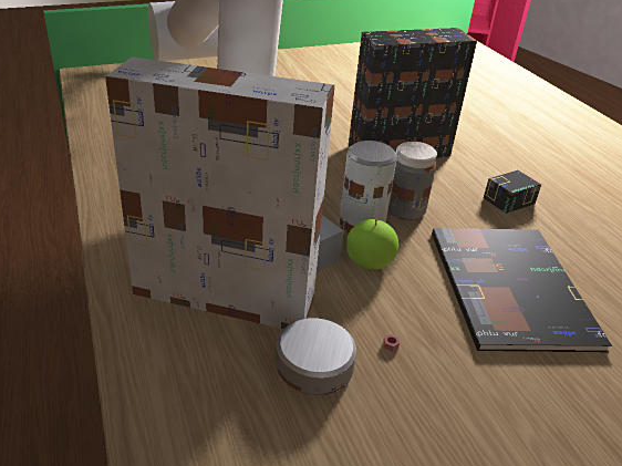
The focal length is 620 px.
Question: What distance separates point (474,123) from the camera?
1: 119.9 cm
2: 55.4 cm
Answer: 1

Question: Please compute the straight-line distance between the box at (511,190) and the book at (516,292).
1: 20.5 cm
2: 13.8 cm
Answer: 1

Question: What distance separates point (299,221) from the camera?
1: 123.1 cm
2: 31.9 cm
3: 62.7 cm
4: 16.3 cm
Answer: 3

